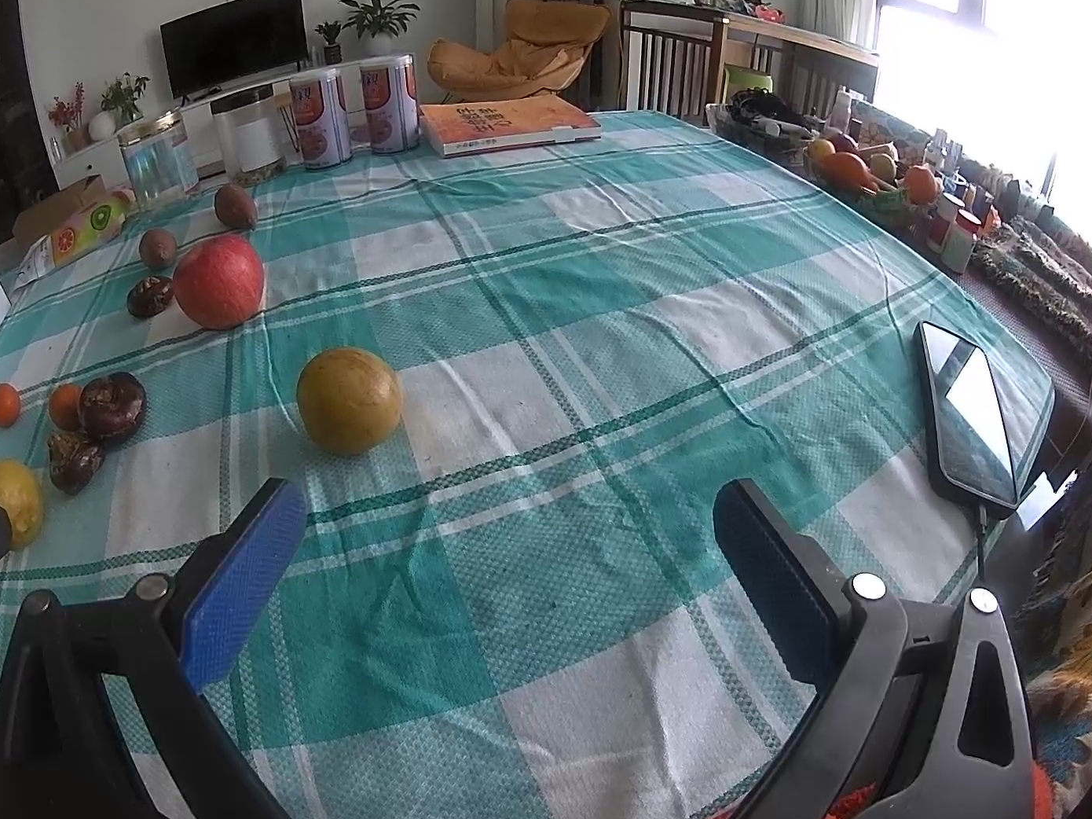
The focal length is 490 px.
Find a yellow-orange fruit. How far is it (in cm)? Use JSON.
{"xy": [349, 400], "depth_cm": 19.5}
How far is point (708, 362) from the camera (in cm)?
25.9
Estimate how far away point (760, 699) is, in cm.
12.1
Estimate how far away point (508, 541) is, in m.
0.182
